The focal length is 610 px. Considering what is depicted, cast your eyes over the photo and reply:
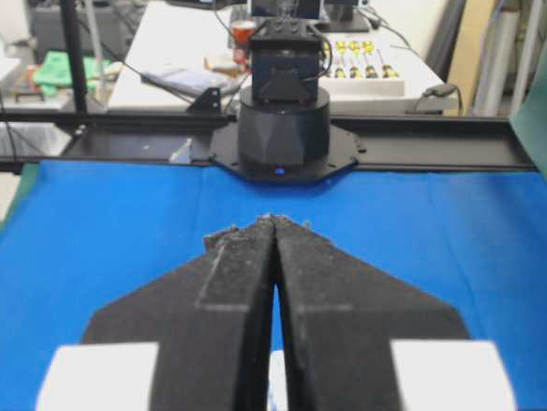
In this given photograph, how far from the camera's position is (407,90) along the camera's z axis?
1110mm

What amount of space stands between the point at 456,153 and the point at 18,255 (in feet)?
1.83

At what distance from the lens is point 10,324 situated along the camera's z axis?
0.51m

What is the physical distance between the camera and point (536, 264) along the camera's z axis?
0.62 meters

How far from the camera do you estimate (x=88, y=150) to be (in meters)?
0.82

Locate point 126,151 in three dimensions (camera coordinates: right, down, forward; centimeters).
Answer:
(-19.8, -7.3, 82.4)

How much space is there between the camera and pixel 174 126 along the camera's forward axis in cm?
89.1

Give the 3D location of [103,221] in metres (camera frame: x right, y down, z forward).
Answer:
(-0.183, 0.017, 0.656)

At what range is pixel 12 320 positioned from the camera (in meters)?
0.52

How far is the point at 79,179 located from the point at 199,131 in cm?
20.8

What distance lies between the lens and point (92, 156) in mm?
781

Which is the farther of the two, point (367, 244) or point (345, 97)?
point (345, 97)

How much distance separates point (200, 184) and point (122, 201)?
0.310ft

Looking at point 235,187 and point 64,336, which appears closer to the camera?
point 64,336

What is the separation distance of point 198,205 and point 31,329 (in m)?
0.24

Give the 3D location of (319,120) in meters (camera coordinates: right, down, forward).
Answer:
(0.056, -0.103, 0.741)

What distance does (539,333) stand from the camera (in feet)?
1.76

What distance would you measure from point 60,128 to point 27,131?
0.05 meters

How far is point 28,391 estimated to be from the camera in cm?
45.5

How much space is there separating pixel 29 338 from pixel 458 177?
0.53 meters

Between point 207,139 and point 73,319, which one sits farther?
point 207,139

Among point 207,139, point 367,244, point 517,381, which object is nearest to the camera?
point 517,381

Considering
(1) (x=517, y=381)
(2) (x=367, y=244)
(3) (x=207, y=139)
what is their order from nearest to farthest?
(1) (x=517, y=381)
(2) (x=367, y=244)
(3) (x=207, y=139)
